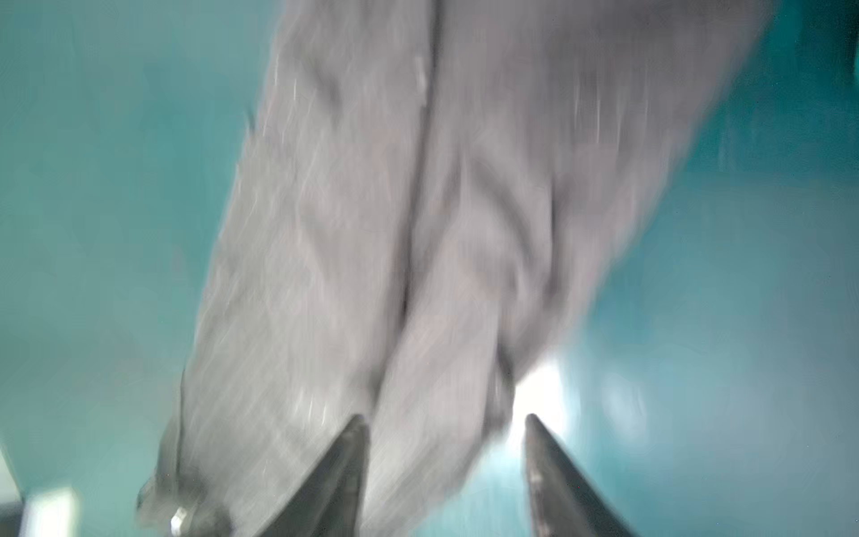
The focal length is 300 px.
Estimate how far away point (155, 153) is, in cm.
25.2
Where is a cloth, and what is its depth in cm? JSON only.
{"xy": [466, 142], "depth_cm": 18.1}
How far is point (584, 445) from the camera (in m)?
0.214
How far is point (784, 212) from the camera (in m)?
0.157
